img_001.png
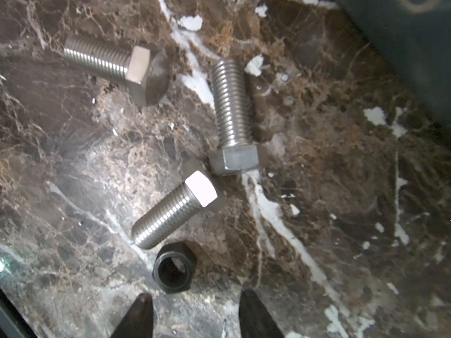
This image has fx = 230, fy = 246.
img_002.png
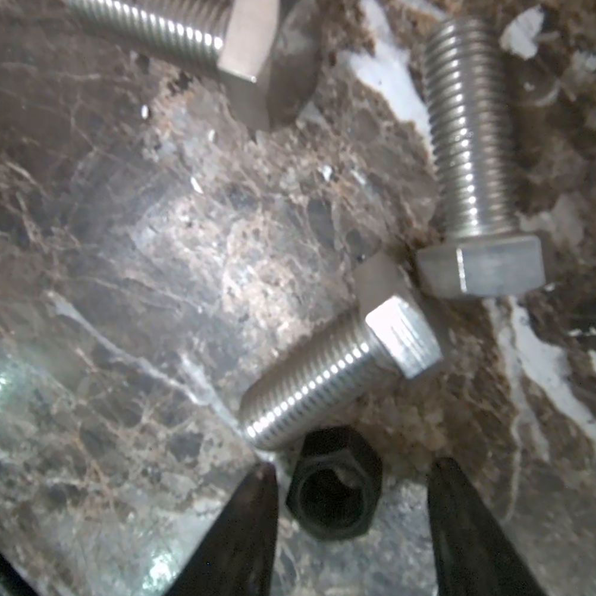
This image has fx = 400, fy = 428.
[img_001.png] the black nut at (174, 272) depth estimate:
4.7 inches.
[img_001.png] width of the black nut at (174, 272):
0.8 inches.
